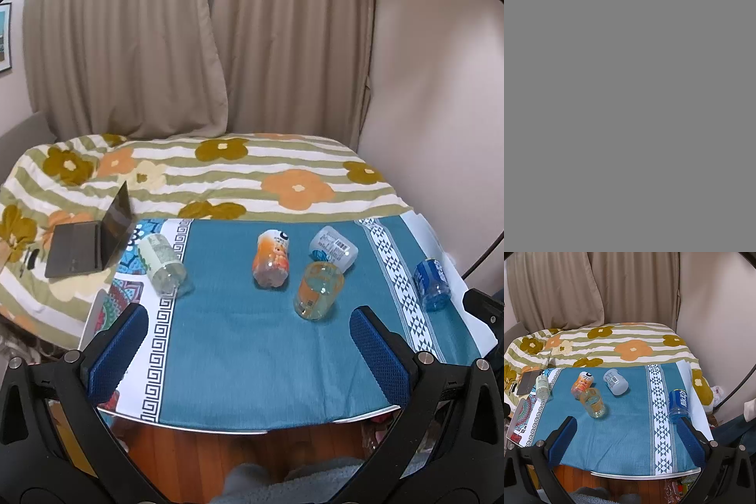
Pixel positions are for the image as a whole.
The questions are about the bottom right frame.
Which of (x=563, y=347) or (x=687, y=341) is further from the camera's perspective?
(x=687, y=341)

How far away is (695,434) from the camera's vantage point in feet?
0.253

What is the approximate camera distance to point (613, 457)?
26.1 cm

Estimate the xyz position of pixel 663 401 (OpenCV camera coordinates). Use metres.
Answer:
(0.113, 0.079, 0.381)

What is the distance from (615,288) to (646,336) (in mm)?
730

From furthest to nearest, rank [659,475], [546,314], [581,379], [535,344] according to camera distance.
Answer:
[546,314] > [535,344] > [581,379] > [659,475]

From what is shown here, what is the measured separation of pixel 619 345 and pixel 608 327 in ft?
1.238

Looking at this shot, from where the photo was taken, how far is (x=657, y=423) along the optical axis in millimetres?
329

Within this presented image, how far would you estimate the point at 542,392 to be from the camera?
0.357 m

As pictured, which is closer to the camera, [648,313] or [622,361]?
[622,361]

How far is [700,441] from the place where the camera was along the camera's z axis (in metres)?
0.068

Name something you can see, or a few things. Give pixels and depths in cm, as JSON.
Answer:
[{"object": "blue cup", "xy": [678, 405], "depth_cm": 30.3}]

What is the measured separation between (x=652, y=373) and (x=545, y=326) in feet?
5.355

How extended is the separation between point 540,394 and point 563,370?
0.182 meters

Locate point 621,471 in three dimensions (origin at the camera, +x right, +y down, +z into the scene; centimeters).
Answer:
(-2.0, 23.5, 23.3)

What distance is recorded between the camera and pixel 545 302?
993 millimetres

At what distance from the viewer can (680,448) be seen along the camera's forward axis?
10.60 inches

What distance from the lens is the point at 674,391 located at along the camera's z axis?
0.339 meters
